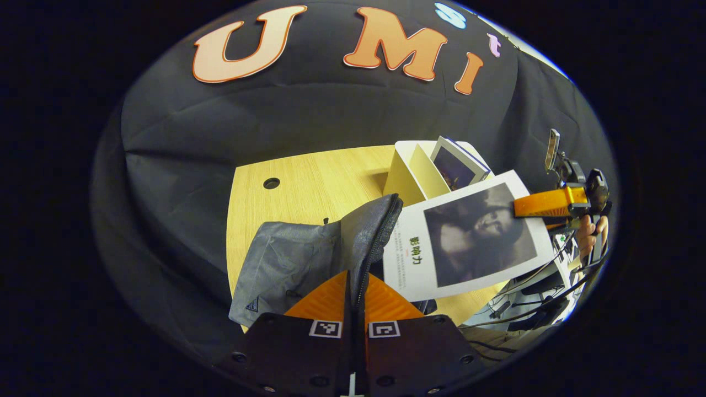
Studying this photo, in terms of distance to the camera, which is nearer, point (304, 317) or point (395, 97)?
point (304, 317)

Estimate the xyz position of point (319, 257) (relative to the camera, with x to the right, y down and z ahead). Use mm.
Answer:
(-68, 131, 353)

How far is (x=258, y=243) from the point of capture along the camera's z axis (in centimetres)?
34.3

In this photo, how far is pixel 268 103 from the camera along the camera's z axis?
1.332ft

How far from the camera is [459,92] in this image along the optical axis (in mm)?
514

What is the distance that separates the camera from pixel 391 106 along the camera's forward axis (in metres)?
0.567

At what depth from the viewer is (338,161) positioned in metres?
0.639

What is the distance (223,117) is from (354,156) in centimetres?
50.8

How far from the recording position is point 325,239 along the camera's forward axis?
0.382 metres

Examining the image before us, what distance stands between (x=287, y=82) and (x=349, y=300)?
565mm

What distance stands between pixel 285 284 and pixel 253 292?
7.1 centimetres

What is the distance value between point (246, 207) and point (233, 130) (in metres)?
0.287

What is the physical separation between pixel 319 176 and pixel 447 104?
651mm

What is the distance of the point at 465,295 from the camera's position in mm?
329

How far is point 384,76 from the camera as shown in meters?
0.439

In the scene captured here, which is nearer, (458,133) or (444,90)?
(444,90)

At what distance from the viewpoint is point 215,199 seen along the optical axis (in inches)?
22.89

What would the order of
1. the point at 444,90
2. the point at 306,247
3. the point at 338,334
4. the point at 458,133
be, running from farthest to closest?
the point at 458,133
the point at 444,90
the point at 306,247
the point at 338,334

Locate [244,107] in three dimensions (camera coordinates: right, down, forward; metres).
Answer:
(-0.319, -0.320, 0.381)

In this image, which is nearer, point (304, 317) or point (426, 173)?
point (304, 317)

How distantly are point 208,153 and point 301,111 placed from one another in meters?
0.367

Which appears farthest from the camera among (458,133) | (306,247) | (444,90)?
(458,133)

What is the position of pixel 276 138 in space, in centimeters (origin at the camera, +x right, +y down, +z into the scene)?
(-25.8, -24.9, 53.1)
